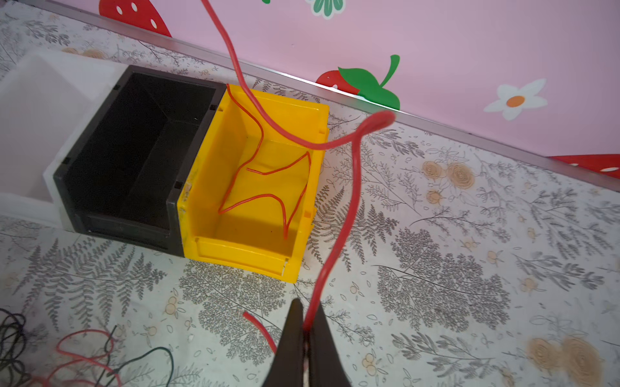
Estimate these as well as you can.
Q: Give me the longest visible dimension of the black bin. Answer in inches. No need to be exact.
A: Looks like 7 in.
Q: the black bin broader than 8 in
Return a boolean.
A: False
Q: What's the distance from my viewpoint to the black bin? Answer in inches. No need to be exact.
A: 10 in, roughly.
